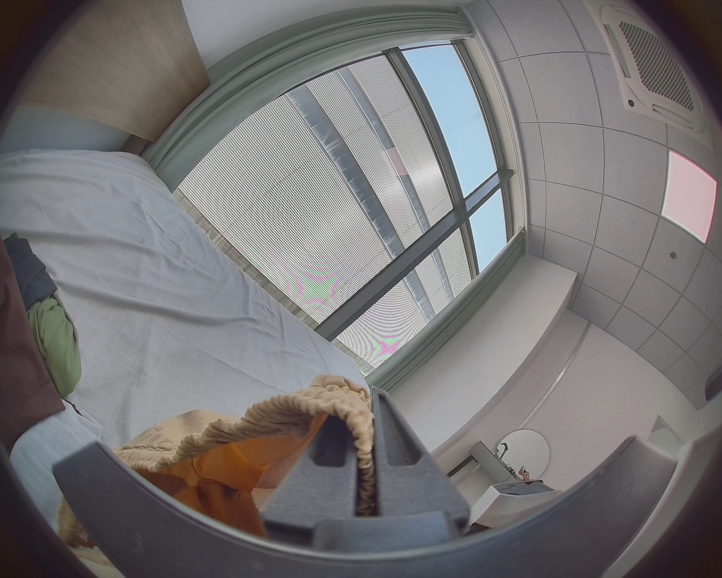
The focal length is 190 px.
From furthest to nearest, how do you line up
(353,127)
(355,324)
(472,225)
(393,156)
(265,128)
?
1. (472,225)
2. (355,324)
3. (393,156)
4. (353,127)
5. (265,128)

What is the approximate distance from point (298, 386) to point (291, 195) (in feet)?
3.21

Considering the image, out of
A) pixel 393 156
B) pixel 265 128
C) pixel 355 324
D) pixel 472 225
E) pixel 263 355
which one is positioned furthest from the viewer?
pixel 472 225

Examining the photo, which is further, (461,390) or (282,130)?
(461,390)

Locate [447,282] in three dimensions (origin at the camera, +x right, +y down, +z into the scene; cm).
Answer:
(87.0, -7.4, 184.7)

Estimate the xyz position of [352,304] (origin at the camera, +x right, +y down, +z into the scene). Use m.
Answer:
(-0.061, 0.117, 1.496)

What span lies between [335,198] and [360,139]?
1.380 feet

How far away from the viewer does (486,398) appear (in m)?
1.46

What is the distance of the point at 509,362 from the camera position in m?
1.55

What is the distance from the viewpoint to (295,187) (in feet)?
3.30

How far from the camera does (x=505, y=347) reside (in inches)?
65.51

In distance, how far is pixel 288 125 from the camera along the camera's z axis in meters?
0.83

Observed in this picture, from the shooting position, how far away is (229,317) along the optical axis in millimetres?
564

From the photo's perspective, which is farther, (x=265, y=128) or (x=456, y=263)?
(x=456, y=263)

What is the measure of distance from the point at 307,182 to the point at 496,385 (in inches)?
89.02

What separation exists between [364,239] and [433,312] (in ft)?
3.54

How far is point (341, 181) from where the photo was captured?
3.638 ft

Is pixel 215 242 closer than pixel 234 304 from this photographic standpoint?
No

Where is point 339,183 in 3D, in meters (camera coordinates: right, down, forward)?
(-0.128, -0.658, 1.109)

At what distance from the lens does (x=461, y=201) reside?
153.2 centimetres

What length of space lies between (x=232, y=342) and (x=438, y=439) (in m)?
1.87

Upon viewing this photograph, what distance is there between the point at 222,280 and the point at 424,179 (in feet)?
4.96

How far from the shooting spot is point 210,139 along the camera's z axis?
609 millimetres
